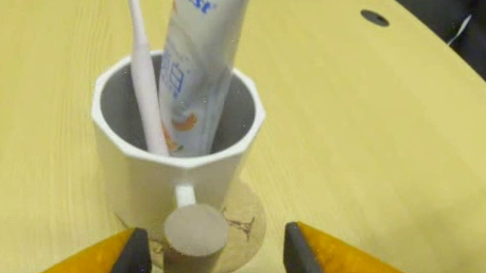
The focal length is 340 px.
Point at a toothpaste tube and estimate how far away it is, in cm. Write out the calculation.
Location: (204, 86)
Edges: (166, 38), (233, 55)
Size in the image = sqrt((233 - 166)^2 + (55 - 38)^2) = 69 px
Physical size ≈ 3.0 cm
Distance from the camera = focal length * physical size / size in the image = 340 * 3.0 / 69 = 14.8 cm
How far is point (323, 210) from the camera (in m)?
0.242
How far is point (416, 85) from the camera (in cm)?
40.5
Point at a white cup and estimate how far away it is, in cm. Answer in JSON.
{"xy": [143, 176], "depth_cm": 14.2}
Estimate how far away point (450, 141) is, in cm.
32.7
